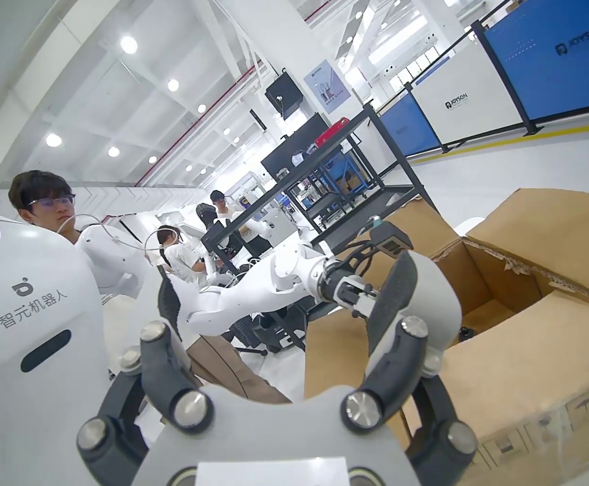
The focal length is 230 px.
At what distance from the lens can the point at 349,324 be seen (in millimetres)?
441

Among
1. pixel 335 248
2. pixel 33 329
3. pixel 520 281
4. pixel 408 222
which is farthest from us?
pixel 335 248

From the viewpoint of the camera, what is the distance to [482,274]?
17.45 inches

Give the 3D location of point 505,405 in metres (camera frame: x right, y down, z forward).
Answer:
(0.194, 0.150, 0.200)

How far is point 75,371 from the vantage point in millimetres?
299

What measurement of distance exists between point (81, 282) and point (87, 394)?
0.537 feet

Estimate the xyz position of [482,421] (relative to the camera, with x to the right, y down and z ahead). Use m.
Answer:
(0.174, 0.165, 0.202)

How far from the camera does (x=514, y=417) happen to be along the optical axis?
18.6 cm

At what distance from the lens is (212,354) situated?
0.934m

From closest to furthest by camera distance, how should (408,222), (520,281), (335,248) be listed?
1. (520,281)
2. (408,222)
3. (335,248)

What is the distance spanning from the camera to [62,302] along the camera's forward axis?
0.275 m

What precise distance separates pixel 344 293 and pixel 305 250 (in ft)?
0.427

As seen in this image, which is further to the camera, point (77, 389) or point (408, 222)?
point (408, 222)

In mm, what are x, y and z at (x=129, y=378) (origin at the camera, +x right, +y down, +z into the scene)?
(-56, 46, 74)

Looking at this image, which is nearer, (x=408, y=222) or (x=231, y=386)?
(x=408, y=222)

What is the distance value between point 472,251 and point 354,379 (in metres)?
0.314

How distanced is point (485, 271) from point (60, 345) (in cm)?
67.7

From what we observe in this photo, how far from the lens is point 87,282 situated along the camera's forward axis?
1.103 feet

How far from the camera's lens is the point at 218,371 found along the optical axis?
942 millimetres

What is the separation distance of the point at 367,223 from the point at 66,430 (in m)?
0.873

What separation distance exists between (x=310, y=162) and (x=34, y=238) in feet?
2.398

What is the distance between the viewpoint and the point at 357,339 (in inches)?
15.68
